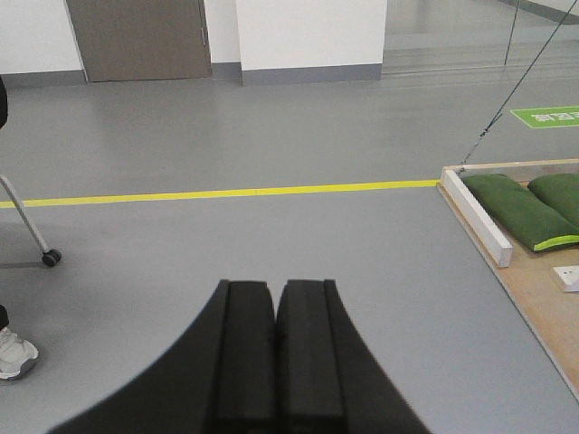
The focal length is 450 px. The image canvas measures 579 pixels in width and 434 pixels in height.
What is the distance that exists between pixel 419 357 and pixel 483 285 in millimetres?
360

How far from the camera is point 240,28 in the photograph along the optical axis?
296.1 centimetres

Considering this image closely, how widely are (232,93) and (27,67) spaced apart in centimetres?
157.2

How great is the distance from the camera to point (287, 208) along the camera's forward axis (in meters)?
1.782

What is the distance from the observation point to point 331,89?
299.5cm

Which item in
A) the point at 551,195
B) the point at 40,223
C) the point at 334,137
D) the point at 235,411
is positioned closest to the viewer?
the point at 235,411

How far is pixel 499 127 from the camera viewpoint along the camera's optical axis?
7.723ft

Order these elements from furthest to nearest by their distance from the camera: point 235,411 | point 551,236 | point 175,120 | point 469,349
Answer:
point 175,120 → point 551,236 → point 469,349 → point 235,411

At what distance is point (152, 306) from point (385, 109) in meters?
1.822

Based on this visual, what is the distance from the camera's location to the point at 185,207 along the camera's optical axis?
6.003 feet

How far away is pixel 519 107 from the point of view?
2554 mm

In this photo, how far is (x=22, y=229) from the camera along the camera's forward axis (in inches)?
69.66

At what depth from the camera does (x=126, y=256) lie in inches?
62.45

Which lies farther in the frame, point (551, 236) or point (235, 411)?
point (551, 236)

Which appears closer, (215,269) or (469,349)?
(469,349)

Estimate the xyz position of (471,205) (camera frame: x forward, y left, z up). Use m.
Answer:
(1.563, -0.670, -0.031)

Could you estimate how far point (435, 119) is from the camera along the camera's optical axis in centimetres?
246.9

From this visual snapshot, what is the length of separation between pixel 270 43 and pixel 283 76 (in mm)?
233

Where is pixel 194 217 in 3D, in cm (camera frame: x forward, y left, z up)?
(176.5, 33.0, -8.2)

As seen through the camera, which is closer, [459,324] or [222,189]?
[459,324]

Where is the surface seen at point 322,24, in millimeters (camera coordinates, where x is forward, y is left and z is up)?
(2949, -288, 1128)

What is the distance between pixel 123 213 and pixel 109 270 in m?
0.351

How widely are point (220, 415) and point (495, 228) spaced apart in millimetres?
1522
